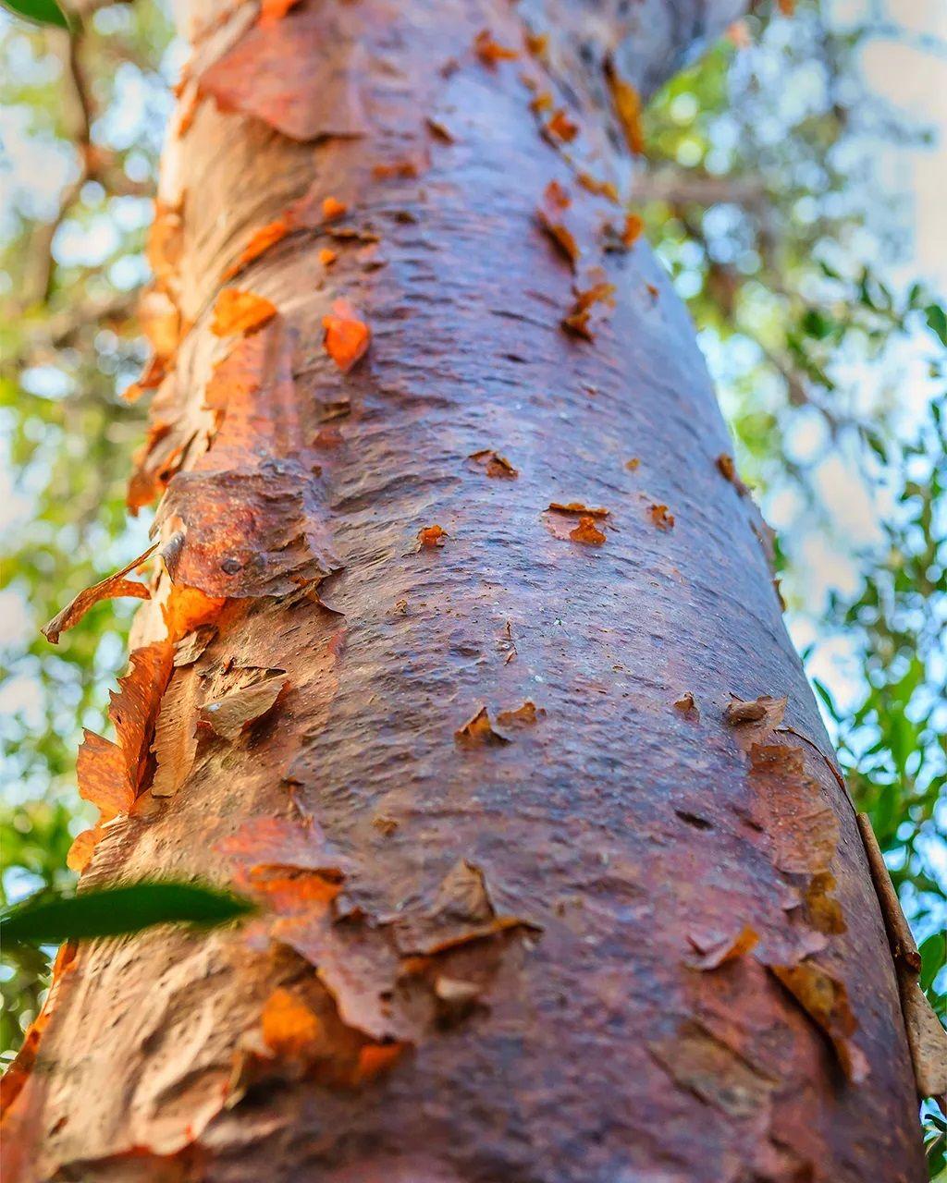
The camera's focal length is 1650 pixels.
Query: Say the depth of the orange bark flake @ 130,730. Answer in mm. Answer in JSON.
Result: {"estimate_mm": 696}
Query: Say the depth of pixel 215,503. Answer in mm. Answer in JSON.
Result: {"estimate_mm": 740}
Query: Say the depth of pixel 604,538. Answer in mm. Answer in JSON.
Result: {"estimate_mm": 725}
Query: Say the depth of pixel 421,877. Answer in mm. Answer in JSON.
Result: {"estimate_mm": 571}
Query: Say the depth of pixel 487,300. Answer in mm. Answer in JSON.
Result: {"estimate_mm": 870}
